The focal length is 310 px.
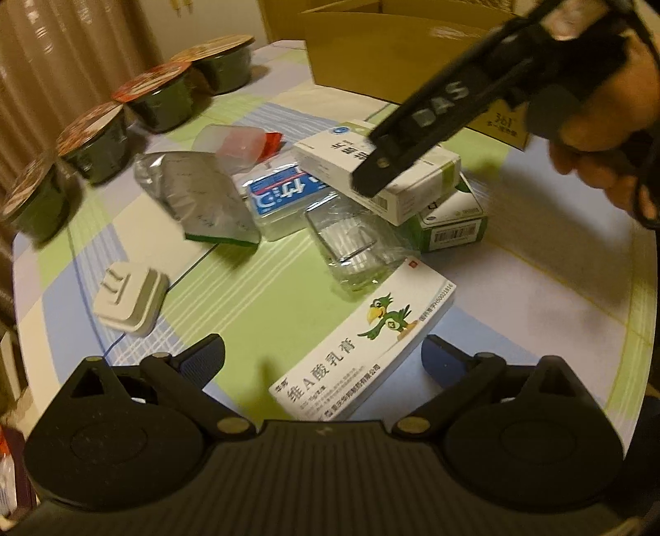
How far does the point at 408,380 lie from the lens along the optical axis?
0.173m

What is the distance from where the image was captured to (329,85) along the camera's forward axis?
402 millimetres

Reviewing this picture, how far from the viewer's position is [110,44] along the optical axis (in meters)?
0.780

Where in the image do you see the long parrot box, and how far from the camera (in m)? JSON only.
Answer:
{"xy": [367, 342], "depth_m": 0.163}

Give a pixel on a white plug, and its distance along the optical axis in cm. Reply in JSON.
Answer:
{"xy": [130, 303], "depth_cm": 20.6}

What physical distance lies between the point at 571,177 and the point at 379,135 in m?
0.274

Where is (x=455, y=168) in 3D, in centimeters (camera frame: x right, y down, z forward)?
(8.9, -6.5, 18.9)

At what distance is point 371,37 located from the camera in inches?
11.39

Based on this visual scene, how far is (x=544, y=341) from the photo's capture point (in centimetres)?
16.5

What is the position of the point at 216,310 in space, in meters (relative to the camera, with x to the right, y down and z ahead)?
(-0.082, 0.036, 0.222)

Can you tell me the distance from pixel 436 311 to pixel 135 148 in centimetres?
49.2

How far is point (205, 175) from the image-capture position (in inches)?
9.28

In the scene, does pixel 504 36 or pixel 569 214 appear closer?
pixel 504 36

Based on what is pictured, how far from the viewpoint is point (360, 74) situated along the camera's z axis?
0.349 m

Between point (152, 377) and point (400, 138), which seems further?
point (400, 138)

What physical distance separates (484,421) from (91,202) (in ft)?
1.609

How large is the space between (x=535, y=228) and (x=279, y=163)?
24.0cm

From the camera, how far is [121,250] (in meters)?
0.279

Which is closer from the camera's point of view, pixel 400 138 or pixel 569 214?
pixel 400 138
